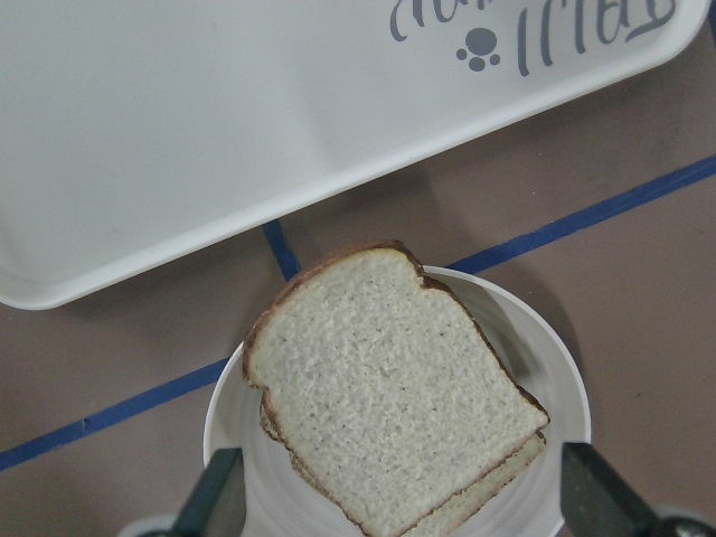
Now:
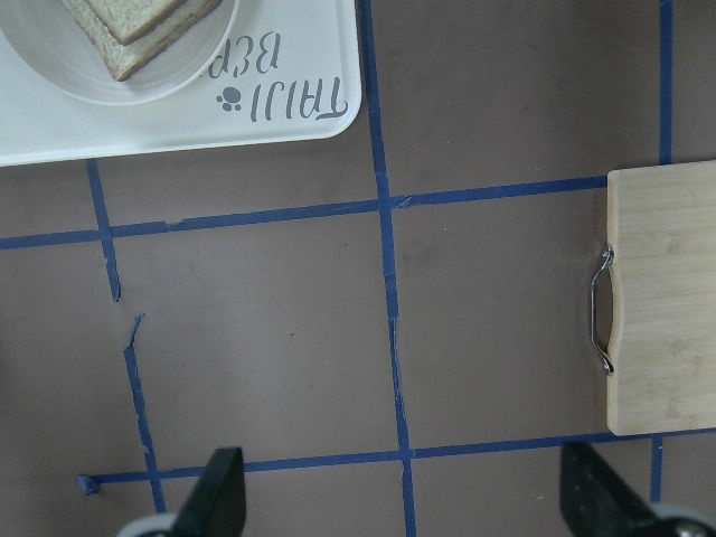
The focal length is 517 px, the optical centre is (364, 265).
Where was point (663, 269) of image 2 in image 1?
out of view
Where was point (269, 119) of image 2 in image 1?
[549, 63]
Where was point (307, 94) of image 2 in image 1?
[605, 3]
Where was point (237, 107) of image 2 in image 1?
[494, 60]
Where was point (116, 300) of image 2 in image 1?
hidden
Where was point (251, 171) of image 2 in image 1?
[532, 160]
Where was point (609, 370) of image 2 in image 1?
out of view
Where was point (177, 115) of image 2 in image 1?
[397, 103]
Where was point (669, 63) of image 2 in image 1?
out of view
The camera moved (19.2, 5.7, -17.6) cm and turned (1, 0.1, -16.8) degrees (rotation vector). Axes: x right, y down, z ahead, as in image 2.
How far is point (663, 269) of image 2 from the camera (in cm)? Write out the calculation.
Same point in image 1: out of view, so can't triangulate
Depth ≈ 43.6 cm
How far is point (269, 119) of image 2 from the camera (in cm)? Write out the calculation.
Same point in image 1: (549, 63)
Lens distortion: small
With the camera's turn undone = (549, 63) rotated by (-1, -0.1, 16.8) degrees = (596, 135)
Parallax in x = 596 − 269 = 327 px
Pixels from centre = 596 − 364 = 232 px
Depth = (focal length × move right − pixels from centre × move ahead) / parallax = (517 × 19.2 − 232 × (-17.6)) / 327 = (9926.4 − (-4083.2)) / 327 = 14009.6 / 327 = 42.8 cm
